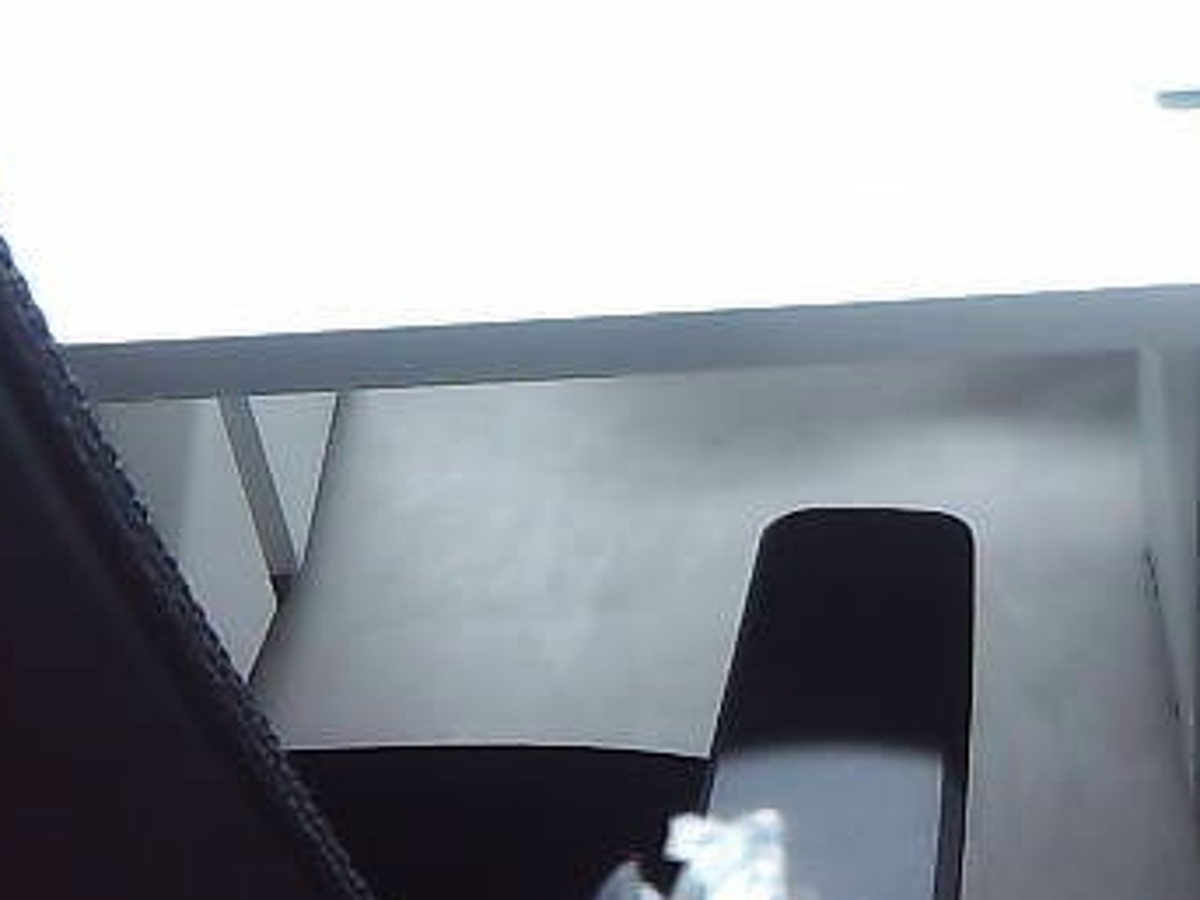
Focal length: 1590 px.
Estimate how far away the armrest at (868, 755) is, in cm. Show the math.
Actual span ≈ 8.2 cm
Edge pixels: (714, 746), (965, 761)
Span in pixels = √((965 - 714)² + (761 - 746)²) = 251 px
Distance = focal length · actual span / span in pixels = 1590 · 8.2 / 251 = 51.9 cm
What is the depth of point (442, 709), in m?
1.501
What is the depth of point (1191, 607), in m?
1.265
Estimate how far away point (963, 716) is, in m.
0.528
